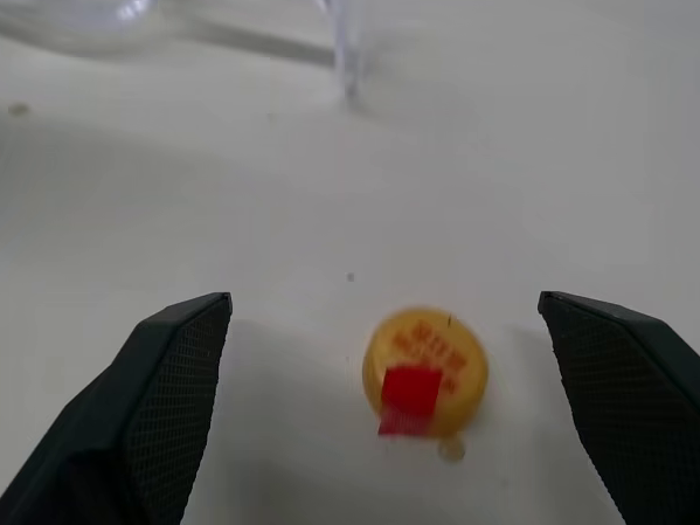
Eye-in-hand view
Prompt: camera to the yellow cap at (x=425, y=370) distance pls
(in mm) Return JSON.
Response: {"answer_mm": 98}

Prompt: Depth reading at point (x=170, y=372)? (in mm) Return JSON.
Response: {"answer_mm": 68}

Prompt: Identify the one closer to the camera: point (x=115, y=394) or point (x=461, y=391). Return JSON.
Response: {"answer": "point (x=115, y=394)"}

Prompt: depth of point (x=604, y=342)
(in mm) Return JSON.
Response: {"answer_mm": 80}

